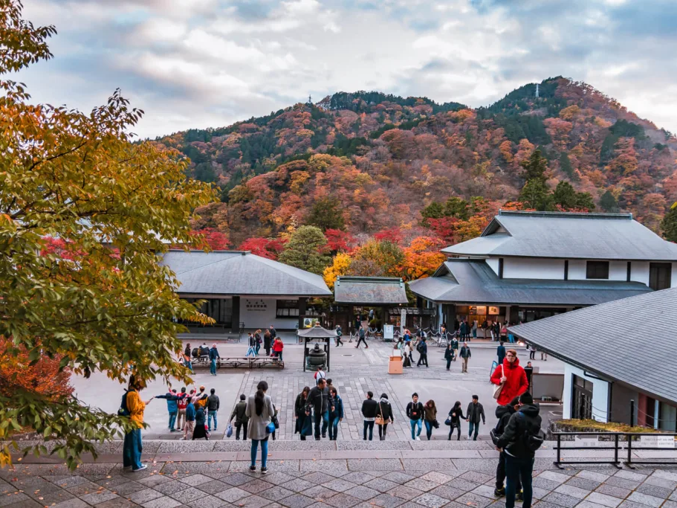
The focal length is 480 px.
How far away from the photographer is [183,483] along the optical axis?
6.89 metres

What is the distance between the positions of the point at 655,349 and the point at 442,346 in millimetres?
16631

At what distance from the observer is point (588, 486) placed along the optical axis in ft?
23.0

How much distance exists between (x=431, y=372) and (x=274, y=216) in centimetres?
3414

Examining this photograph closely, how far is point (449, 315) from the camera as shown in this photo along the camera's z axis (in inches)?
1209

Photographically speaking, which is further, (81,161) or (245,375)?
(245,375)

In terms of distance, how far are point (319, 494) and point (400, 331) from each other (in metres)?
24.5

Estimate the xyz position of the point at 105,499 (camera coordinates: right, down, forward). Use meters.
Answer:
(-3.07, 3.23, 6.33)

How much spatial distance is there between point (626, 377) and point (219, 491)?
9.20 metres

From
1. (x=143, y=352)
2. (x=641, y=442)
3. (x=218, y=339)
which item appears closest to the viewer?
(x=143, y=352)

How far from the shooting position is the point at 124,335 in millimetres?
5281

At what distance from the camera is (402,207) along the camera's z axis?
59.6m

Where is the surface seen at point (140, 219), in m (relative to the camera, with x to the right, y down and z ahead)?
(-2.47, -0.43, 5.97)

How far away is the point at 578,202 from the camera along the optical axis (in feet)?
171

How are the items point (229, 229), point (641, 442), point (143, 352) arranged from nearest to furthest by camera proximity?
point (143, 352), point (641, 442), point (229, 229)

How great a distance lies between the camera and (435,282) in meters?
33.9

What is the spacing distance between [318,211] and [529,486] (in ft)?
142

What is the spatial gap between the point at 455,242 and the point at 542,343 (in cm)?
2939

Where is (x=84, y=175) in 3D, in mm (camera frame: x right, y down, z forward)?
(-3234, -993, 6109)

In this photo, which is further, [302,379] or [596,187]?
[596,187]

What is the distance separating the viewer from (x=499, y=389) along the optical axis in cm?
793

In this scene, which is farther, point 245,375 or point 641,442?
point 245,375

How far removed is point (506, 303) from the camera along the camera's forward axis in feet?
96.8
